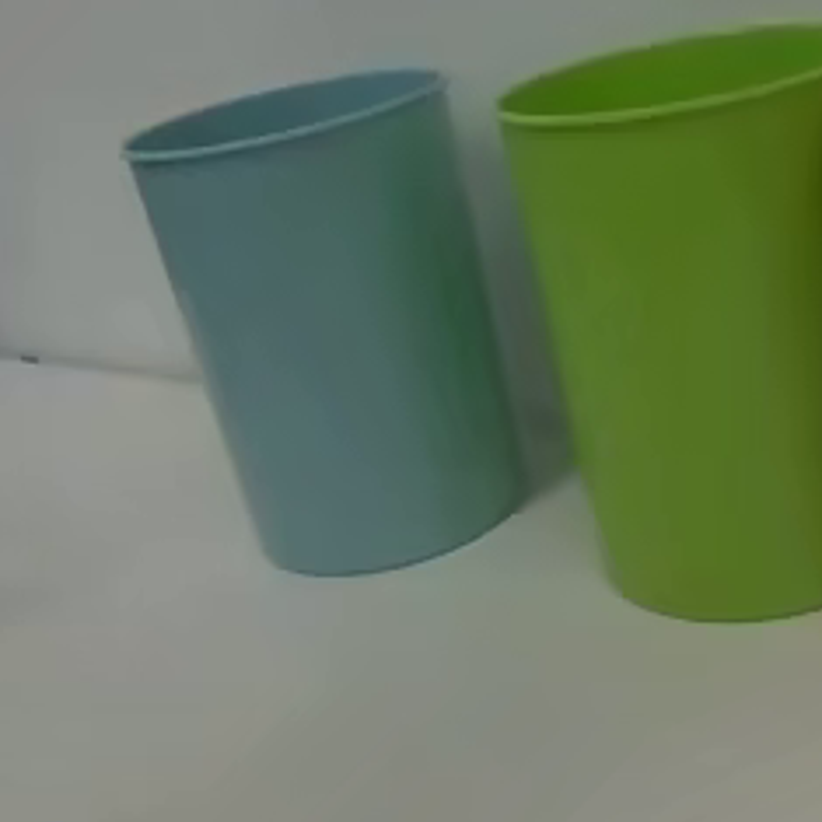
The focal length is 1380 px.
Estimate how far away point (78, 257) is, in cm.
98.7
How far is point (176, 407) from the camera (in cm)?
95.0
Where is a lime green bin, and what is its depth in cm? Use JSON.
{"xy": [718, 292], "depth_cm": 49.9}
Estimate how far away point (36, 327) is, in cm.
106.5
